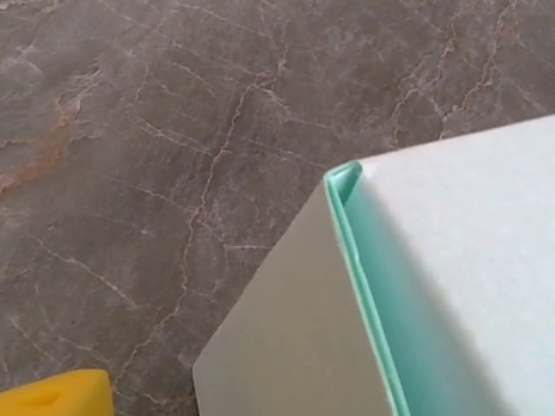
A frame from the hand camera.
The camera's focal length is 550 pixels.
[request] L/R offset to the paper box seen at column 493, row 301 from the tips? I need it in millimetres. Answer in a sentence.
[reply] The side offset from the fingertips to the paper box seen at column 493, row 301 works out to 24 mm right.
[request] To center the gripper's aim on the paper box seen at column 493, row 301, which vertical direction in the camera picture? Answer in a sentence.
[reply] In image space, the end effector points at the paper box seen at column 493, row 301 after moving up.
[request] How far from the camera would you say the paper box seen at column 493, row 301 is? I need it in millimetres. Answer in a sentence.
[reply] The distance from the camera to the paper box seen at column 493, row 301 is 53 mm.
